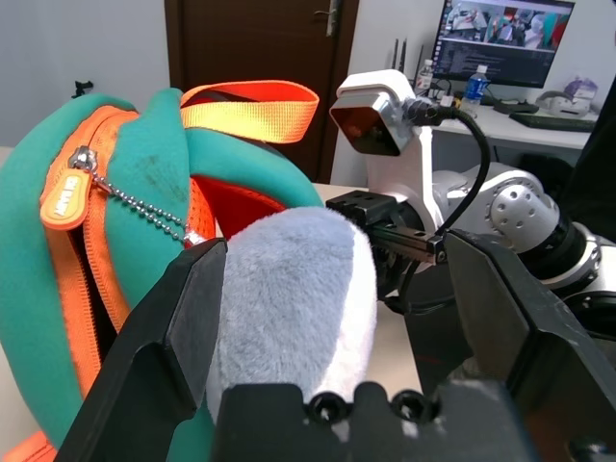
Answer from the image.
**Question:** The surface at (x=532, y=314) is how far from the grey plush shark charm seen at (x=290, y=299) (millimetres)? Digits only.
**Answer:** 65

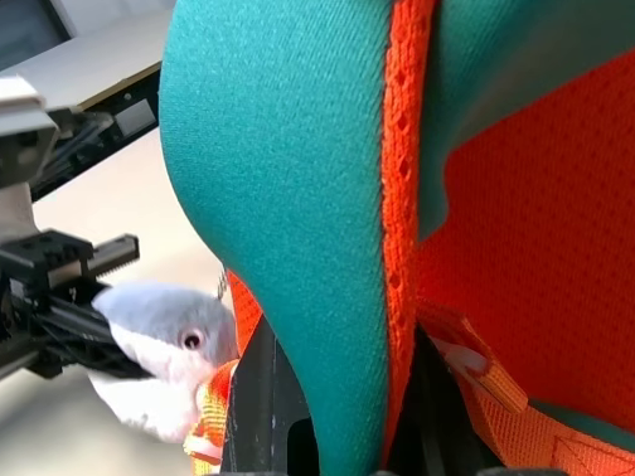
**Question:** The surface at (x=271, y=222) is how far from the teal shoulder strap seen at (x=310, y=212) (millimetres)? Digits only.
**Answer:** 7

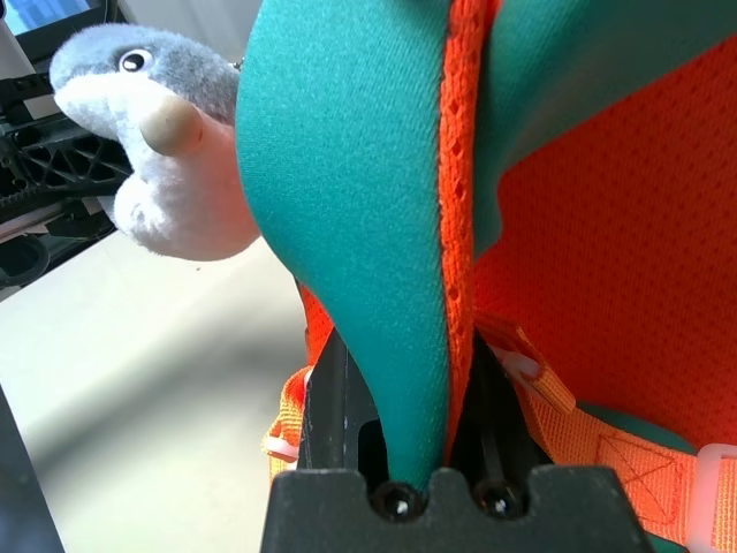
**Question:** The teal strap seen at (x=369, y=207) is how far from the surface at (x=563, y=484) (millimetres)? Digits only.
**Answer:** 51

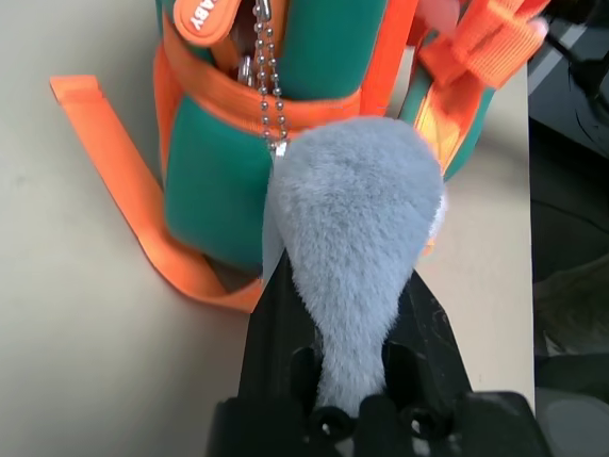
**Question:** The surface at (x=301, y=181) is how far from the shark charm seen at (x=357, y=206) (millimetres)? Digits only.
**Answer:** 15

